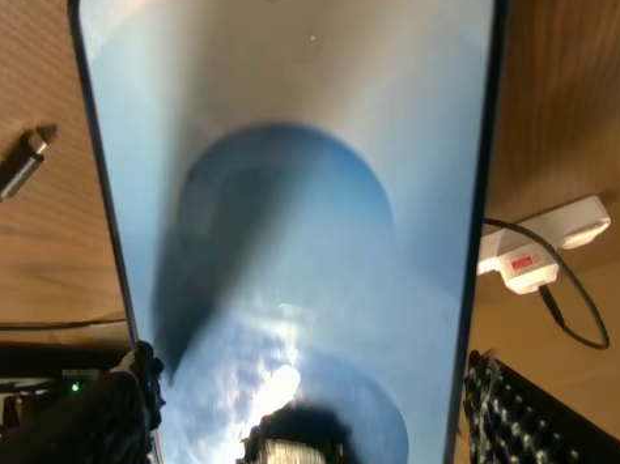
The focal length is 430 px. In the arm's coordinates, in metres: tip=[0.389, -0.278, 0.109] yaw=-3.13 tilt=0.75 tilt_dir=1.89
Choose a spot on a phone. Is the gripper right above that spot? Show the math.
Phone: pixel (291, 109)
Where the gripper would land: (303, 347)
Gap right in the image ≈ 0.008 m, after correcting for the viewing angle (in raw pixels, the point is left of the landing spot)
Gap up in the image ≈ 0.036 m
Image right, in the arm's axes = (cos(yaw), sin(yaw)) = (cos(-3.13), sin(-3.13)) = (-1.000, -0.012)
Image up, in the arm's axes = (-sin(yaw), cos(yaw)) = (0.012, -1.000)
Move = gap right * image right + gap up * image up = 0.008 * (-1.000, -0.012) + 0.036 * (0.012, -1.000) = (-0.008, -0.036) m
Goal = tip + move = (0.389, -0.278) + (-0.008, -0.036) = (0.381, -0.314) m
Length of the move = sqrt((-0.008)^2 + (-0.036)^2) = 0.037 m
Lined up (within 0.02 m)? 0.037 >= 0.02, so no
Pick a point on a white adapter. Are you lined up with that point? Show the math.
White adapter: pixel (569, 226)
Where the gripper would land: (303, 347)
Gap right in the image ≈ 0.262 m
Gap up in the image ≈ -0.249 m, after correcting for the viewing angle (in raw pixels, the point is above the landing spot)
Image right, in the arm's axes = (cos(yaw), sin(yaw)) = (cos(-3.13), sin(-3.13)) = (-1.000, -0.012)
Image up, in the arm's axes = (-sin(yaw), cos(yaw)) = (0.012, -1.000)
Move = gap right * image right + gap up * image up = 0.262 * (-1.000, -0.012) + (-0.249) * (0.012, -1.000) = (-0.265, 0.246) m
Goal = tip + move = (0.389, -0.278) + (-0.265, 0.246) = (0.124, -0.032) m
Length of the move = sqrt((-0.265)^2 + 0.246^2) = 0.362 m
Lined up (within 0.02 m)? 0.362 >= 0.02, so no
